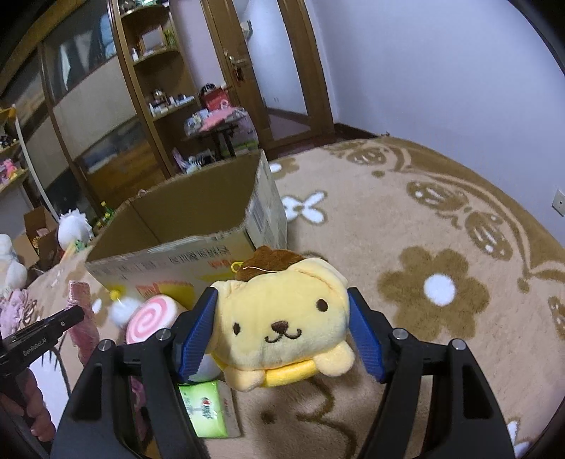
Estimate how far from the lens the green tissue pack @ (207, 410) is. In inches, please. approximately 4.9 inches
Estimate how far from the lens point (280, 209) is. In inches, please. approximately 11.0 inches
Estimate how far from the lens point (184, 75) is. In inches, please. approximately 44.9 inches
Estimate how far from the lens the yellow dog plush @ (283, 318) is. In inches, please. approximately 3.8 inches
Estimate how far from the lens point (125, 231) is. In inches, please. approximately 11.1 inches
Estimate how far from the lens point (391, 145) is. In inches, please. approximately 18.2 inches
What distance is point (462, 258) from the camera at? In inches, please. approximately 7.3 inches
